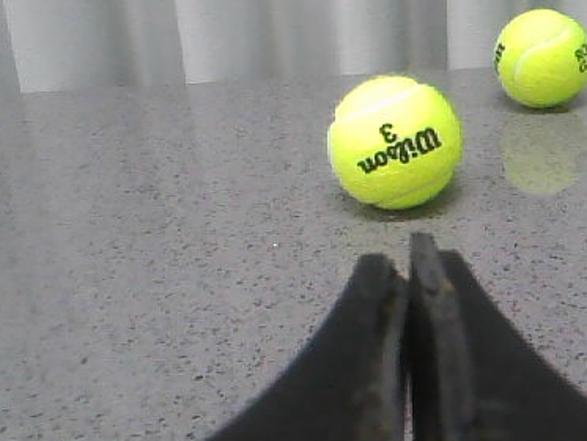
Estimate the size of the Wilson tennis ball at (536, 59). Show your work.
True span: about 6.5 cm
Edge pixels: (499, 79), (586, 35)
Span in the image = sqrt((586 - 499)^2 + (79 - 35)^2) = 97 px
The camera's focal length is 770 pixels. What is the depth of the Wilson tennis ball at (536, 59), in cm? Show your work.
Distance = focal length * true span / span in the image = 770 * 6.5 / 97 = 51.6 cm
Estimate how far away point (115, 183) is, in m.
0.46
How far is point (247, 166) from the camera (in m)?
0.47
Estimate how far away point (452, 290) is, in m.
0.10
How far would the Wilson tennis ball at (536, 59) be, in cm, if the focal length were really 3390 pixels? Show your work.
Distance = focal length * true span / span in the image = 3390 * 6.5 / 97 = 227.2 cm
